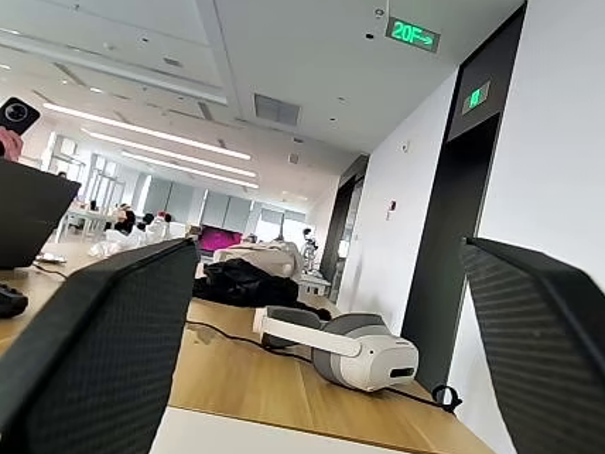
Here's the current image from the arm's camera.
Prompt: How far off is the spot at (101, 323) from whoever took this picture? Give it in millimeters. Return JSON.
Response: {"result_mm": 68}

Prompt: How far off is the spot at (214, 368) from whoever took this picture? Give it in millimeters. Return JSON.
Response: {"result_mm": 608}

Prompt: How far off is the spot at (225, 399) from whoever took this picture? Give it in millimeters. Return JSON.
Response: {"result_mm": 505}

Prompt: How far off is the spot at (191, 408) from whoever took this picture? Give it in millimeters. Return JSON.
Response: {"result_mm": 465}

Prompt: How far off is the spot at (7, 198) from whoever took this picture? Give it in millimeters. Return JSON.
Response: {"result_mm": 881}

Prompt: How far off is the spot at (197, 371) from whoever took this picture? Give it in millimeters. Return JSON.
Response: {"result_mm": 581}

